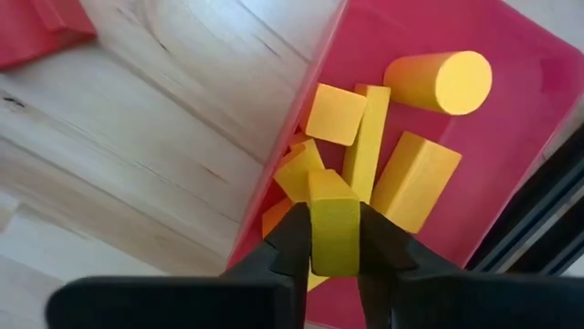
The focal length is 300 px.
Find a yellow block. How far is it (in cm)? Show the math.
Pixel: (335, 219)
Edge pixels: (311, 223), (359, 223)
Apparent size = 359 - 311 = 48 px
Real size ≈ 1.5 cm
Depth = focal length * real size / apparent size = 300 * 1.5 / 48 = 9.4 cm
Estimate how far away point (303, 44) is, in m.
0.185
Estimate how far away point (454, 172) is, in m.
0.197
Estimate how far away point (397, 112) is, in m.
0.206
